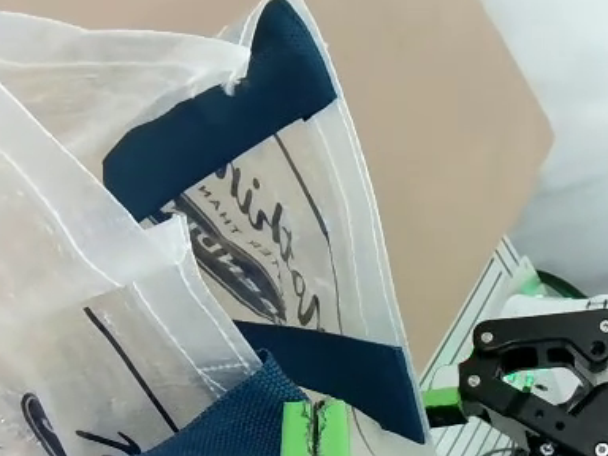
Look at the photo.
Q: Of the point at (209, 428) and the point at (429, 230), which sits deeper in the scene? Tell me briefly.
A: The more distant is the point at (429, 230).
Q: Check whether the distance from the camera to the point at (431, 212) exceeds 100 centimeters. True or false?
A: False
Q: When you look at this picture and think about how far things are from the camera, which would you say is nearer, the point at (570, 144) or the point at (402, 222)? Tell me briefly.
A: Going with the point at (402, 222).
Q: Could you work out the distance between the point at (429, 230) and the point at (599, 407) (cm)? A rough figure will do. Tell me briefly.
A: Looks like 43 centimeters.
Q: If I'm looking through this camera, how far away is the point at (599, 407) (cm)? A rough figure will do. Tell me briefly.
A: About 18 centimeters.
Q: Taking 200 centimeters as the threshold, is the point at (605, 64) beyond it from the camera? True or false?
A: False
